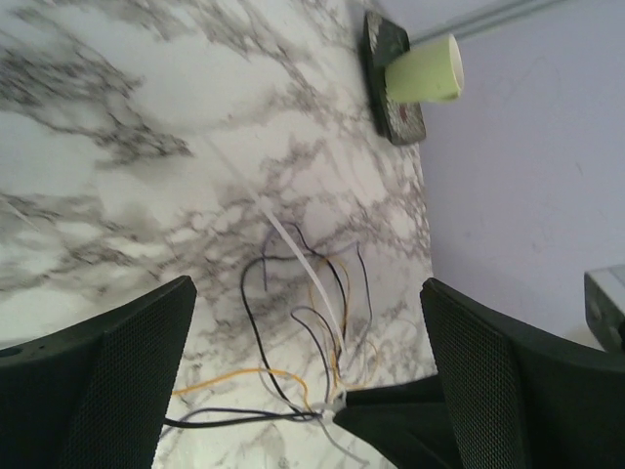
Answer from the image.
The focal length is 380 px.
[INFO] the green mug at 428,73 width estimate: 7.9 cm.
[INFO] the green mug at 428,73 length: 11.8 cm.
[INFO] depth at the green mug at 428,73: 55.5 cm.
